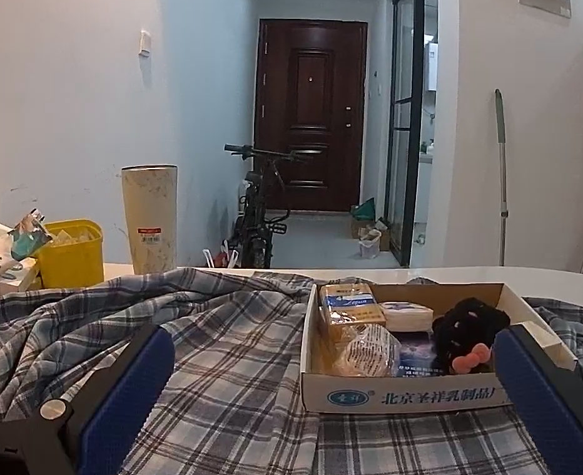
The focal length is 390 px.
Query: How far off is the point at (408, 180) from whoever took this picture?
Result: Somewhere near 2.6m.
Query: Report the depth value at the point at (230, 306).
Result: Approximately 0.4m.
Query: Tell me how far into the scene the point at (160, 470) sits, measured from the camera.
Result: I'd estimate 0.2m.
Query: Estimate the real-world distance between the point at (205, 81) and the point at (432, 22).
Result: About 1.6m.
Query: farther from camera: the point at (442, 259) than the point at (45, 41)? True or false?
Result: True
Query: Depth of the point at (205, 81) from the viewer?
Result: Somewhere near 2.1m.
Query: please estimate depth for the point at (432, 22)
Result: 2.2m from the camera.
